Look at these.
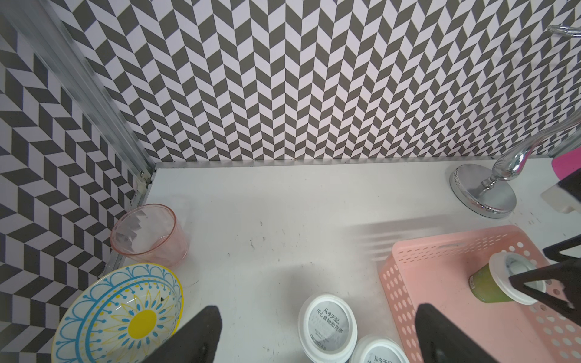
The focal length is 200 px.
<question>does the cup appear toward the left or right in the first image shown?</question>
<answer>Left</answer>
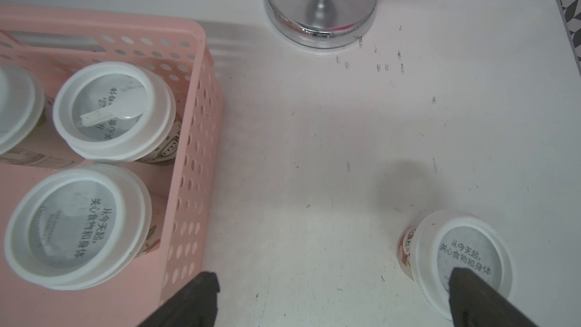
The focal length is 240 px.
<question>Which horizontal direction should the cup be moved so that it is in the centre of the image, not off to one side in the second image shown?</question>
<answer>Left</answer>
